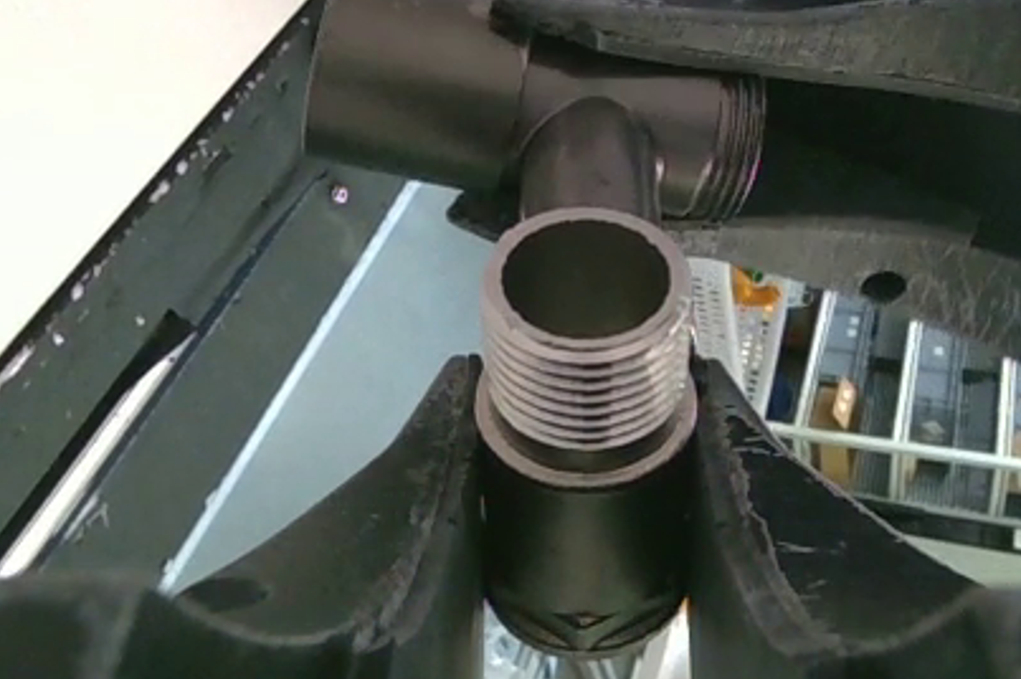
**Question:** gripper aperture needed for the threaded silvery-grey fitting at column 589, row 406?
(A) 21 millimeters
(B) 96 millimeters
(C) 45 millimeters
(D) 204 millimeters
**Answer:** (A)

